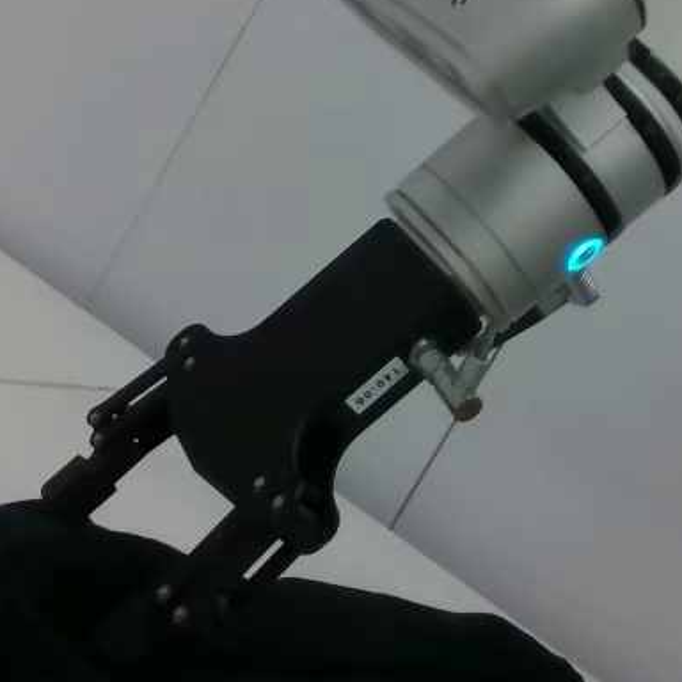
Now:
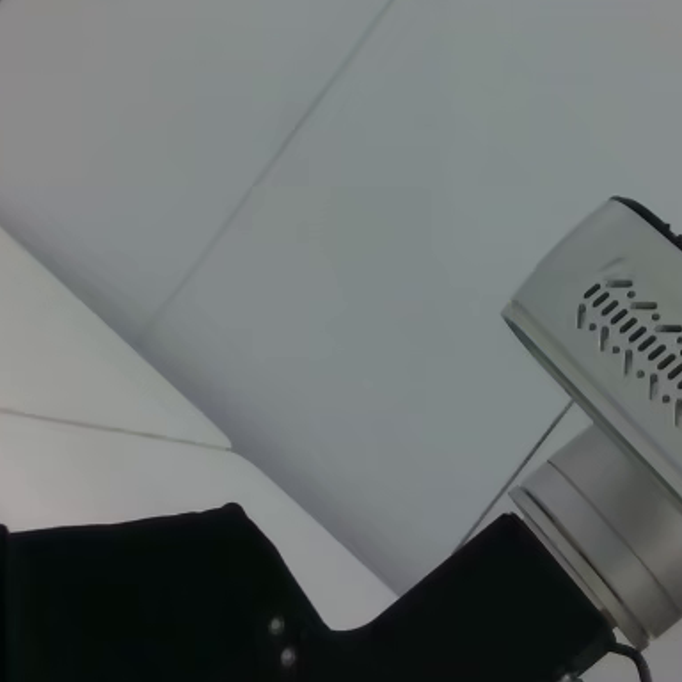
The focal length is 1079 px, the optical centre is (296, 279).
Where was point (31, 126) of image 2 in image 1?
out of view
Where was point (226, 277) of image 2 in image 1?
[169, 226]
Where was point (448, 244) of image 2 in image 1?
[385, 164]
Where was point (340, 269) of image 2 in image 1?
[281, 203]
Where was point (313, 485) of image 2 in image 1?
hidden
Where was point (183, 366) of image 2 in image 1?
[137, 320]
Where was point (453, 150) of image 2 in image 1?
[379, 69]
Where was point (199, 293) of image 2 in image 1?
[144, 246]
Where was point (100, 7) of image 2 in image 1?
out of view
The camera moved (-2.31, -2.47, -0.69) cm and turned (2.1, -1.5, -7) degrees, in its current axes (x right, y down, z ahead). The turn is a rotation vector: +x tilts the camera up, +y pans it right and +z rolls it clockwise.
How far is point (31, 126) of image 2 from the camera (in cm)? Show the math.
Same point in image 1: out of view, so can't triangulate
Depth by eye ≈ 119.8 cm
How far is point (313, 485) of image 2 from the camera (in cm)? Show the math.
Same point in image 1: hidden, so can't triangulate
Depth by eye ≈ 102.7 cm
